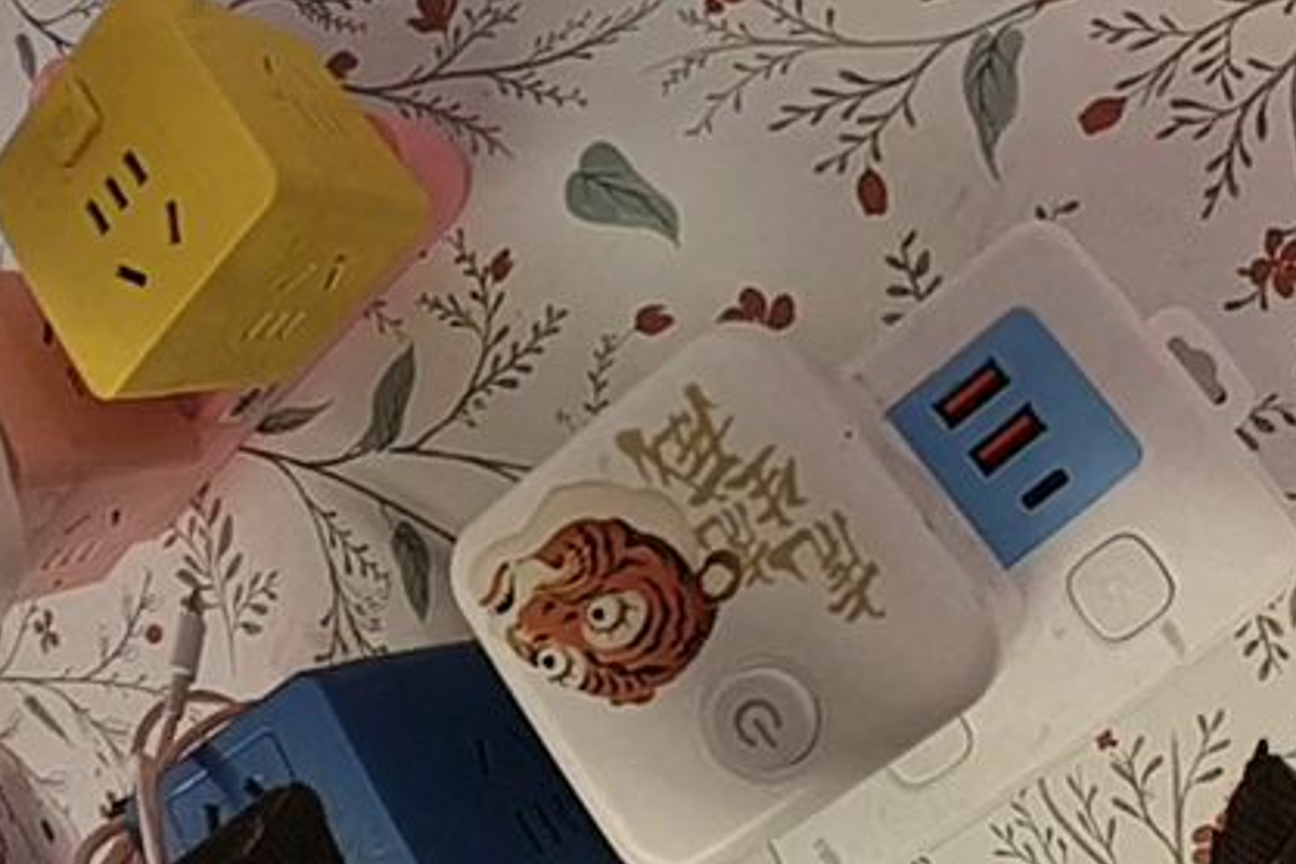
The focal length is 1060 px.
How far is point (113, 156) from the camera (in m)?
0.167
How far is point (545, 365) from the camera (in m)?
0.235
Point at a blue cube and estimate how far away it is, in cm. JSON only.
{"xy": [374, 815], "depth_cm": 13.0}
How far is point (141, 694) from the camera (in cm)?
25.8
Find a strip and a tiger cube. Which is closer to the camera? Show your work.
Strip: at (1160, 511), depth ≈ 16.2 cm
Tiger cube: at (700, 613), depth ≈ 12.2 cm
Compare the depths: 12.2 < 16.2
Closer: tiger cube
